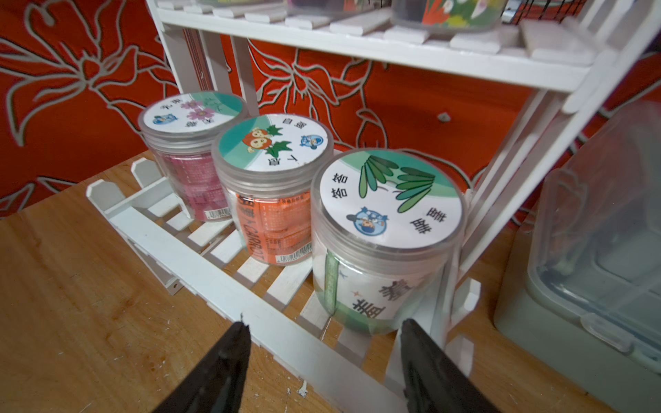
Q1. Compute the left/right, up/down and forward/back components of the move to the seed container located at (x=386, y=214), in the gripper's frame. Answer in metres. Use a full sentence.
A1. In the end effector's own frame, reaching the seed container located at (x=386, y=214) takes a move of 0.030 m right, 0.031 m up and 0.038 m forward.

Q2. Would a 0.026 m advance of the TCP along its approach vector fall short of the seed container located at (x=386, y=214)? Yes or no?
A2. Yes.

